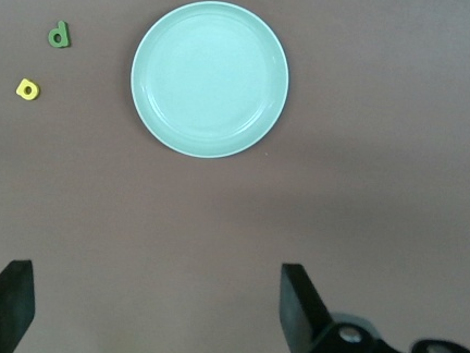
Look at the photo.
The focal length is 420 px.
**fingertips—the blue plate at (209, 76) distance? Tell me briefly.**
Something like 40.7 centimetres.

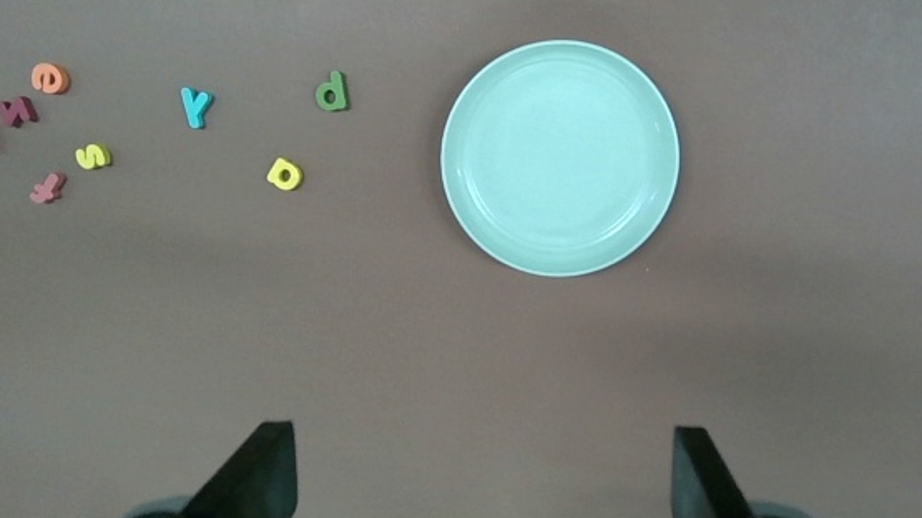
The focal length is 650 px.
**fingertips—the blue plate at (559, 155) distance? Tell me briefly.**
Something like 40.9 centimetres.

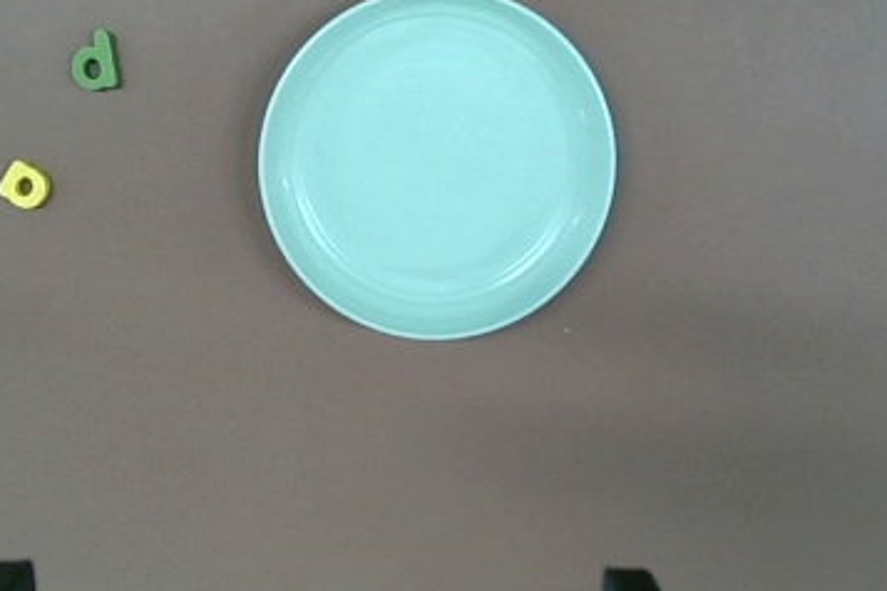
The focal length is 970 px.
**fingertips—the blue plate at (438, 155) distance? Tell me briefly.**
Something like 40.8 centimetres.

